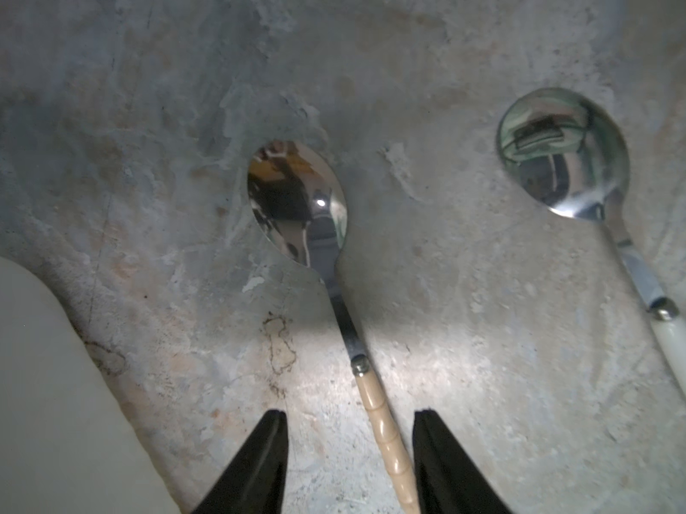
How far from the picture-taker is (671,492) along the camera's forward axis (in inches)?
5.07

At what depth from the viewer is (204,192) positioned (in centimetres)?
13.5

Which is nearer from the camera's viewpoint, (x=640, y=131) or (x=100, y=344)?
(x=640, y=131)

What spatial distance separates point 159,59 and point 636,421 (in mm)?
262

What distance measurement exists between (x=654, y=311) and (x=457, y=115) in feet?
0.380

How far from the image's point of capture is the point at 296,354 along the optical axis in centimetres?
14.1

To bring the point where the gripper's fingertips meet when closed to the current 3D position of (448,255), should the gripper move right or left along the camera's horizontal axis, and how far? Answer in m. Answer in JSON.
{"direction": "right", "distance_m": 0.044}

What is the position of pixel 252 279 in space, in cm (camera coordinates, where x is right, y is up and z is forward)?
(-4.3, -1.0, 13.9)

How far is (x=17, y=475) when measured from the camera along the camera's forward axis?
96 mm

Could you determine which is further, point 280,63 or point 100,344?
point 100,344

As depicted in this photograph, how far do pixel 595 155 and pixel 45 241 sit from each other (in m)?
0.250

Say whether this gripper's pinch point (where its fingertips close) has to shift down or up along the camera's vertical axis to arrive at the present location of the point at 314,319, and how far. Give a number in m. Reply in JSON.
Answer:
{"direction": "up", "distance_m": 0.024}

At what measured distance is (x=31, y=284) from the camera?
0.434 ft

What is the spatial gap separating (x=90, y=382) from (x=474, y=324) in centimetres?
17.9

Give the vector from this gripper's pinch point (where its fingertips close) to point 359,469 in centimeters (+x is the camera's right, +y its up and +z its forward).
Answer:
(0.6, -5.0, 5.1)

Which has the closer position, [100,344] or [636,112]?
[636,112]

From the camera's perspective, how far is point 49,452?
0.108 m

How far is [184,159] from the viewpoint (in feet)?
0.441

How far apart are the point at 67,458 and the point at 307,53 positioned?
179 millimetres

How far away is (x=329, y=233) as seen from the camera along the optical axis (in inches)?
5.05

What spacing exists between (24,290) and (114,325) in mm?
36

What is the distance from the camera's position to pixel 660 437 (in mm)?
126

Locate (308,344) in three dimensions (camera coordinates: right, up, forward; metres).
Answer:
(-0.017, -0.040, 0.140)

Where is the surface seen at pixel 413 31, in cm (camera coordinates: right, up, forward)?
(2.9, 8.6, 11.8)

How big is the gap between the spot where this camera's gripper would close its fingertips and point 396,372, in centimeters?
4.8
